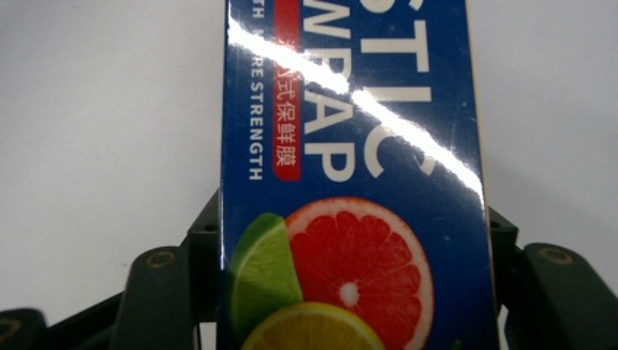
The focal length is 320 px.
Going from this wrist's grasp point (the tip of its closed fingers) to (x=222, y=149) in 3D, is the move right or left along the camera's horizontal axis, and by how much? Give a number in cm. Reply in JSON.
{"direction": "left", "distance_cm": 2.5}

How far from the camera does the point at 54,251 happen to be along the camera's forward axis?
0.11 metres

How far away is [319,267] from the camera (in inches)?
2.14

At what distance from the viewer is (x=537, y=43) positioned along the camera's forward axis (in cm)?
12.8

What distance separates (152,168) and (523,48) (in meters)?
0.15

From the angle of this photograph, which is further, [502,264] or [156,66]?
[156,66]

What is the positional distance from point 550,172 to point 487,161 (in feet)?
0.08

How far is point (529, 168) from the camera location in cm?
12.1

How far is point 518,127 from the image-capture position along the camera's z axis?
0.12m

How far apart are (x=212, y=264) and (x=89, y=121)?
93 millimetres

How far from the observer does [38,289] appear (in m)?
0.11

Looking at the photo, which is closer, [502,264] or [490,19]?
[502,264]

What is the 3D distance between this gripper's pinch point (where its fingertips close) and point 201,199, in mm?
48

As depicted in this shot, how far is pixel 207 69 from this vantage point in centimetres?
12.4

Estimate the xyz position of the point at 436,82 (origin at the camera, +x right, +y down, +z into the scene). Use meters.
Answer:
(0.024, -0.017, 0.058)

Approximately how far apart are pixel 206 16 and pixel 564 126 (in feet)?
0.49

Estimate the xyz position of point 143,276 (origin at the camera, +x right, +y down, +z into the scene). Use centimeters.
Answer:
(-3.2, 2.0, 6.1)

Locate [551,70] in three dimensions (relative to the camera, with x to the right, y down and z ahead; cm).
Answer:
(9.8, -4.2, 12.6)

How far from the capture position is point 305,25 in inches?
2.38

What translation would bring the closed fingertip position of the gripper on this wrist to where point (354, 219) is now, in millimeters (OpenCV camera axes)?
(-1, 1, -57)

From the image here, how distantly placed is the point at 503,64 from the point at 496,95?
13mm

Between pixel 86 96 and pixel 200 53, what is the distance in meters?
0.05

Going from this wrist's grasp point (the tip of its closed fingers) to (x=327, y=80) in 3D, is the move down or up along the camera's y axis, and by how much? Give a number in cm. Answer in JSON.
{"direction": "up", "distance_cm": 2.4}

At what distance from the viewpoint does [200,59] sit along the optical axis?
0.407 ft
